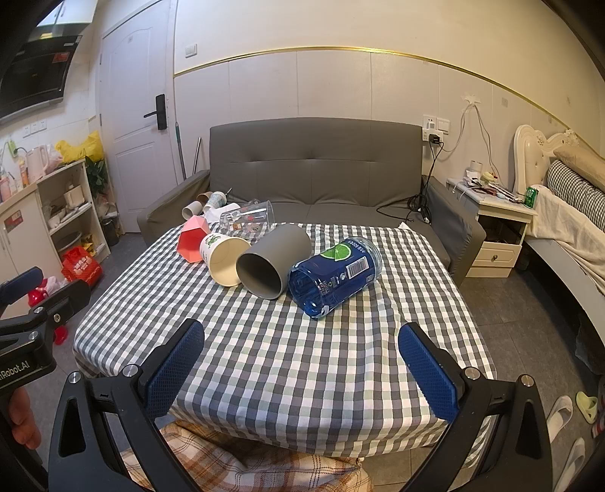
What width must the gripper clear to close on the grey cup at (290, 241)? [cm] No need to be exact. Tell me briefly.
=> Edge to edge, the grey cup at (290, 241) spans 6 centimetres.
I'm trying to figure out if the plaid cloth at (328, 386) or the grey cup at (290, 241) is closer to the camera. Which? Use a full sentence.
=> Of the plaid cloth at (328, 386) and the grey cup at (290, 241), the shallower in depth is the plaid cloth.
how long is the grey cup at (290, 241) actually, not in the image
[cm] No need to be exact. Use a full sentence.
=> Based on the photo, the length of the grey cup at (290, 241) is estimated at 11 centimetres.
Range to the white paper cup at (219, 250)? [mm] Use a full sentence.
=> From the lens, the white paper cup at (219, 250) is about 298 millimetres away.
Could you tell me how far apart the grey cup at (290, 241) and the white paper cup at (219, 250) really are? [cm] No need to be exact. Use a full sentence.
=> As the crow flies, the grey cup at (290, 241) to the white paper cup at (219, 250) is 10 centimetres.
